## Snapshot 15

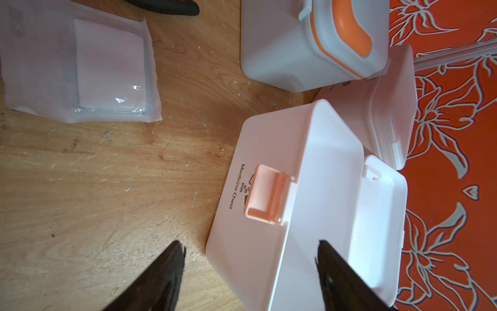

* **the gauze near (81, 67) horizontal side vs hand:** Left.
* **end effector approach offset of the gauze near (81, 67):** 0.11 meters.
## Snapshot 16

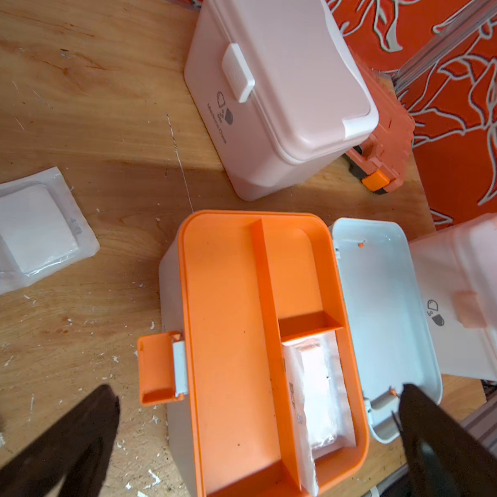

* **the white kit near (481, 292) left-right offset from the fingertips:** 0.30 meters right.
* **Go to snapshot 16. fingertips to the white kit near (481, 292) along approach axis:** 0.25 meters.
